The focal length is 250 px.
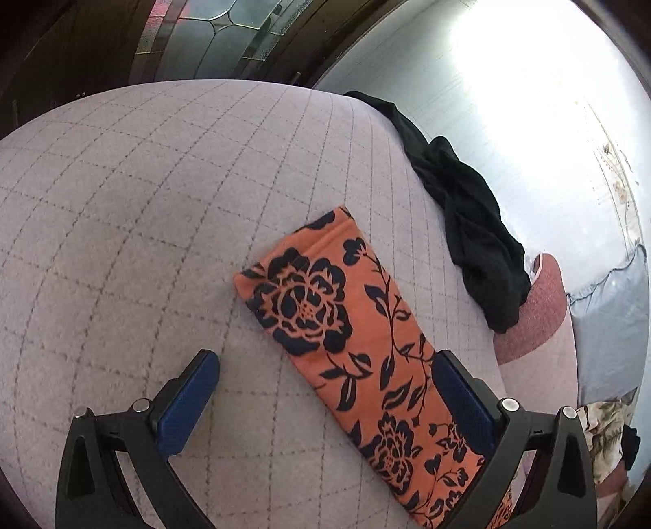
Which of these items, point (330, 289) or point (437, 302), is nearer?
point (330, 289)

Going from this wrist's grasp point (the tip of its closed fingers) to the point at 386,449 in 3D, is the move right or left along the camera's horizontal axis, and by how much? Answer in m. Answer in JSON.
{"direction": "right", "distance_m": 0.042}

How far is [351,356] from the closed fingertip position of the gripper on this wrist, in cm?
3.4

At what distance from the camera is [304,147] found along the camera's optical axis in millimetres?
212

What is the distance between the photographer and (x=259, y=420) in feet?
0.353

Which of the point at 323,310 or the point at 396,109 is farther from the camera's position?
the point at 396,109

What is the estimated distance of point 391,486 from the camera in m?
0.129

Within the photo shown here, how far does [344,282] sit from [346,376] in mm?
65

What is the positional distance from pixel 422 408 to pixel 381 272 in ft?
0.403

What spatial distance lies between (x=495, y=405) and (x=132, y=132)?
0.238 meters

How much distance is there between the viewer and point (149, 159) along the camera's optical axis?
11.4 cm

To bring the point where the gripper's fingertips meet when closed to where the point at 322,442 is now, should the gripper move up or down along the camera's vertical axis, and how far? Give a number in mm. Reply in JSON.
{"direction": "down", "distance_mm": 60}

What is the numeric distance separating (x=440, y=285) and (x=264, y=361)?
23.8 centimetres

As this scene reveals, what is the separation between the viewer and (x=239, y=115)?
0.175m

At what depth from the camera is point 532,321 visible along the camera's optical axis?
1.276 feet

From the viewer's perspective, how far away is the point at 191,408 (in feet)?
0.248

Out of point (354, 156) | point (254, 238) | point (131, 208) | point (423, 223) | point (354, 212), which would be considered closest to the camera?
point (131, 208)

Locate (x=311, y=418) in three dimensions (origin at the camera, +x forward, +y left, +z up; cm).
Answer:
(12.5, 0.7, -7.9)

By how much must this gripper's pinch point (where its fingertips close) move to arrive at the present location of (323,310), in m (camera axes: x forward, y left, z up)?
(0.023, 0.000, 0.015)

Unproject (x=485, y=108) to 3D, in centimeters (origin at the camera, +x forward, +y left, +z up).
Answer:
(47.3, -45.5, 48.3)

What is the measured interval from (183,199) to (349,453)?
18.3cm

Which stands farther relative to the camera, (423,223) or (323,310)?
(423,223)

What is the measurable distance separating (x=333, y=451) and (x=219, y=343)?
0.302ft

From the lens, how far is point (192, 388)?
7.8 centimetres

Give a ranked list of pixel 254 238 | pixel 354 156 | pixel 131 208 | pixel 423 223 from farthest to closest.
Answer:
1. pixel 423 223
2. pixel 354 156
3. pixel 254 238
4. pixel 131 208

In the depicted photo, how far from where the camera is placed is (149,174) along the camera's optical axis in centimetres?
11.2

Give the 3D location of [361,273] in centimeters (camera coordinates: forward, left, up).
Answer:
(18.8, -2.7, 0.4)
